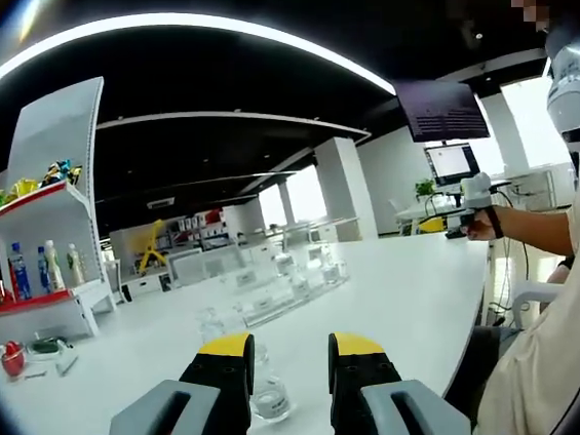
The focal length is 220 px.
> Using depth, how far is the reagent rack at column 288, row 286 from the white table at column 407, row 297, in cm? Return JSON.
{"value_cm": 28.1}
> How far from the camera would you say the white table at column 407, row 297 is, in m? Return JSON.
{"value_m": 0.379}
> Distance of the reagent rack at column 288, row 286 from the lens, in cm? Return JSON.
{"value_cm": 51.8}
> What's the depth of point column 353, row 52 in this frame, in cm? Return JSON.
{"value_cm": 222.0}
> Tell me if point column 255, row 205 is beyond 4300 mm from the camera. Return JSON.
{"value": true}
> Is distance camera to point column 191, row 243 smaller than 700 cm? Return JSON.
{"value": true}
